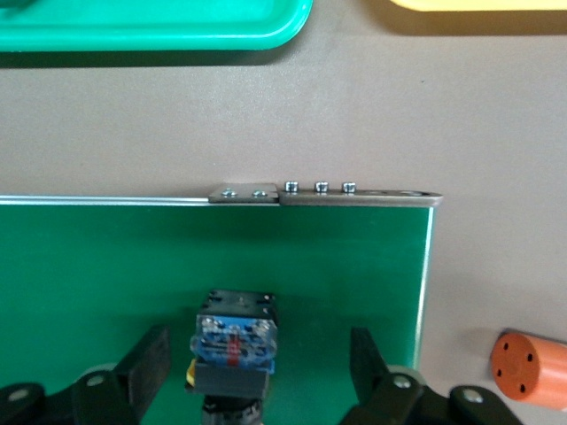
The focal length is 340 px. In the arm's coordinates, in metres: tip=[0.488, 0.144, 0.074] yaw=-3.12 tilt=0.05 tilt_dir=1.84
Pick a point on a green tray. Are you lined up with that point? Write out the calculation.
Green tray: pixel (40, 26)
Going straight down, the gripper lands at: (263, 338)
Error right in the picture: about -0.130 m
Error up in the picture: about 0.164 m
Picture right, in the arm's axes = (cos(yaw), sin(yaw)) = (cos(-3.12), sin(-3.12)) = (-1.000, -0.022)
Picture up, in the arm's axes = (-sin(yaw), cos(yaw)) = (0.022, -1.000)
Move = error right * picture right + error up * picture up = -0.130 * (-1.000, -0.022) + 0.164 * (0.022, -1.000) = (0.134, -0.161) m
New position = tip + move = (0.488, 0.144) + (0.134, -0.161) = (0.622, -0.017) m
Length of the move = sqrt(0.134^2 + (-0.161)^2) = 0.209 m
Lined up (within 0.02 m)? 0.209 >= 0.02, so no
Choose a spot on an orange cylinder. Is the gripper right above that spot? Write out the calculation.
Orange cylinder: pixel (528, 363)
Going straight down, the gripper lands at: (263, 338)
Error right in the picture: about 0.174 m
Error up in the picture: about -0.053 m
Picture right, in the arm's axes = (cos(yaw), sin(yaw)) = (cos(-3.12), sin(-3.12)) = (-1.000, -0.022)
Picture up, in the arm's axes = (-sin(yaw), cos(yaw)) = (0.022, -1.000)
Move = error right * picture right + error up * picture up = 0.174 * (-1.000, -0.022) + (-0.053) * (0.022, -1.000) = (-0.175, 0.049) m
New position = tip + move = (0.488, 0.144) + (-0.175, 0.049) = (0.313, 0.193) m
Length of the move = sqrt((-0.175)^2 + 0.049^2) = 0.182 m
Lined up (within 0.02 m)? 0.182 >= 0.02, so no
